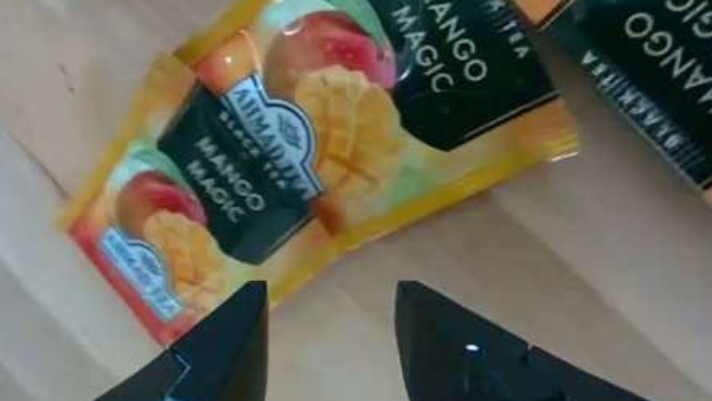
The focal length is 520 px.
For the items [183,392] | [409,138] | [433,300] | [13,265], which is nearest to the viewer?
[183,392]

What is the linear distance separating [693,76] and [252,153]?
0.292 feet

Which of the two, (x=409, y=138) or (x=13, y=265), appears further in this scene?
(x=13, y=265)

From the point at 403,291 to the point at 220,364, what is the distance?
0.046 meters

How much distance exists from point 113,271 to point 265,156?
0.069 metres

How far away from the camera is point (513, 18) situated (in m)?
0.103

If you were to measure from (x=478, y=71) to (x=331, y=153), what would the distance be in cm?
3.6

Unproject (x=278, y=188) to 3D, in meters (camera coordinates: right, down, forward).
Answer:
(-0.019, -0.003, 0.128)

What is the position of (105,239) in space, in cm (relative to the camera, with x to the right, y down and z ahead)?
(-7.7, 1.2, 15.3)

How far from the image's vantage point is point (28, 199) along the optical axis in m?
0.163

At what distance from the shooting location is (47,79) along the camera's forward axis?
0.486 ft

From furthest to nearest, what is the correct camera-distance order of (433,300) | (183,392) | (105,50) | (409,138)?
(105,50)
(409,138)
(433,300)
(183,392)

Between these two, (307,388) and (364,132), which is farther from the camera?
(307,388)

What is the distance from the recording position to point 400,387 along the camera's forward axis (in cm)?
13.8

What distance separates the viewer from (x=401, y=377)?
137mm

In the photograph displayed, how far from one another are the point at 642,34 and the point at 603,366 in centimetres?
7.0

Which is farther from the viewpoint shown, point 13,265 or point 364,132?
point 13,265

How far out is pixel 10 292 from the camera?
7.05 inches

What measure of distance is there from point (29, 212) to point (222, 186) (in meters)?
0.082

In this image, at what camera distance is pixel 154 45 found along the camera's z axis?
0.134m

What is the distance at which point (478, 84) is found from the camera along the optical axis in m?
0.108

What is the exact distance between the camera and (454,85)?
0.110m

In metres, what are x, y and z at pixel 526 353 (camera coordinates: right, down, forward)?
(0.024, 0.022, 0.076)
